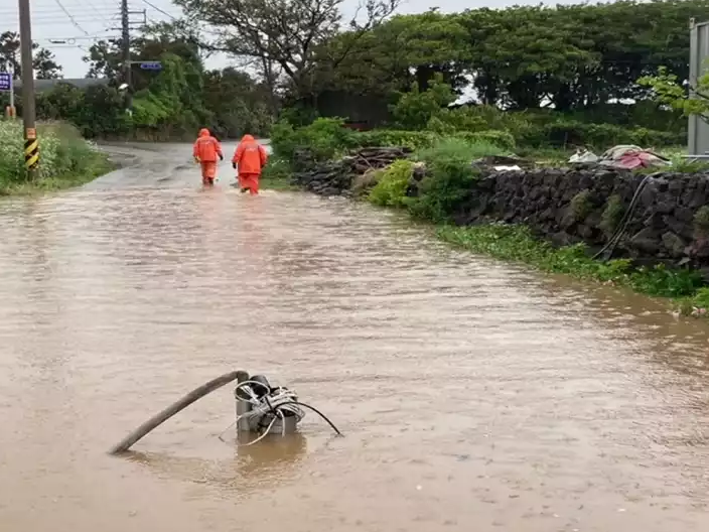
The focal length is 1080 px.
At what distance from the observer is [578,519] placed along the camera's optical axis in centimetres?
464

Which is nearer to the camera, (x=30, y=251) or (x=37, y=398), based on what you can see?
(x=37, y=398)

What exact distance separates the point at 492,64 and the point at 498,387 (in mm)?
37778

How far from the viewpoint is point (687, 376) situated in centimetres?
724

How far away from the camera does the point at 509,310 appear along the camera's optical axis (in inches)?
379

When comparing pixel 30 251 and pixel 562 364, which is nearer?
pixel 562 364

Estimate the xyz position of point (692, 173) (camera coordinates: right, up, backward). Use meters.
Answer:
(3.43, 0.94, -11.35)

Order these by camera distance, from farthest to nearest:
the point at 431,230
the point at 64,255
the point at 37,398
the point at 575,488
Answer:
the point at 431,230, the point at 64,255, the point at 37,398, the point at 575,488

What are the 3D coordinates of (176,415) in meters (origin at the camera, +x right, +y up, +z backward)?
(-1.01, -0.85, -6.10)

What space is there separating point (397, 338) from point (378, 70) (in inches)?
1318

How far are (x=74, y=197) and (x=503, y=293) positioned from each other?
16313 millimetres

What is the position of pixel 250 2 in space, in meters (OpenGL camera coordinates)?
(-4.23, 10.67, -43.90)

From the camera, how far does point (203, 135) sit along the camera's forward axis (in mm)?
27053

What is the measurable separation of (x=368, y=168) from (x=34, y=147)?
9437 millimetres

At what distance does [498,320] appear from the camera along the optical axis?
359 inches

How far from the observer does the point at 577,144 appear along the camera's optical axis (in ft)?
132

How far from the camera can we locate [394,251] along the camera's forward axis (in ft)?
46.3

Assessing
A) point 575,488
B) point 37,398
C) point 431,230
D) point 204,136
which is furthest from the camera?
point 204,136

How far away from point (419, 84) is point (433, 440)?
37.7m

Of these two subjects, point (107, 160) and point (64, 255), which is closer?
point (64, 255)

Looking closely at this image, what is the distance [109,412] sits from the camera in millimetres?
6187

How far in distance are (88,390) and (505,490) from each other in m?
2.92

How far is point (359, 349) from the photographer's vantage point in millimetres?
7923
